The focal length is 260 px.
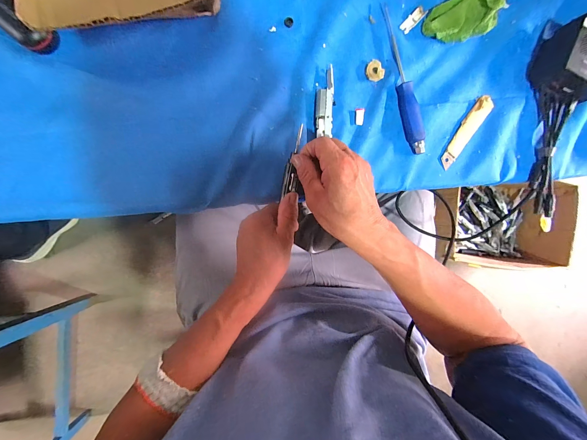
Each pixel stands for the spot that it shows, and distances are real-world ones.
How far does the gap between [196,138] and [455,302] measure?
35.0 centimetres

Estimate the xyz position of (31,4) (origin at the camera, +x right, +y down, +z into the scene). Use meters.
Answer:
(-0.175, -0.144, 0.176)

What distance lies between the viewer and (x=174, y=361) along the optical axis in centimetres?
28.3

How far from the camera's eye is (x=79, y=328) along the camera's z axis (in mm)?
900

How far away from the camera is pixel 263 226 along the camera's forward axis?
0.989 ft

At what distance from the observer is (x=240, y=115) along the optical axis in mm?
319

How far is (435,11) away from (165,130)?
0.371 metres

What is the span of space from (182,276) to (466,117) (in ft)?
1.561

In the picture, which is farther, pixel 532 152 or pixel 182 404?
pixel 532 152

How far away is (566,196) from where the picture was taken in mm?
883

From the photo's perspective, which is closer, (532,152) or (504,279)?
(532,152)

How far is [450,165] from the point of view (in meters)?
0.358

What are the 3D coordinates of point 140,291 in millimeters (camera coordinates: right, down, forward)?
(-544, 254, 941)

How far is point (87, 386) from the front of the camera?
0.903 meters

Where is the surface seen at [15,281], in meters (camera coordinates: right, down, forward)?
(-0.929, 0.207, 0.882)

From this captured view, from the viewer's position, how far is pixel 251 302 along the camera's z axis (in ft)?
0.961

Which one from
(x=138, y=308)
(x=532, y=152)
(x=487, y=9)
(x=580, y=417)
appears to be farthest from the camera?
(x=138, y=308)

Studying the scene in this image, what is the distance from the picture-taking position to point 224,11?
0.316 m

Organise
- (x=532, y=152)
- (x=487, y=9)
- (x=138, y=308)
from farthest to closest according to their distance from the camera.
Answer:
1. (x=138, y=308)
2. (x=532, y=152)
3. (x=487, y=9)

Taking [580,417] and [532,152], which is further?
[532,152]

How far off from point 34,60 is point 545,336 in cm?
163.7

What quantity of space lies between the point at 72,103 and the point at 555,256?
1.310 metres
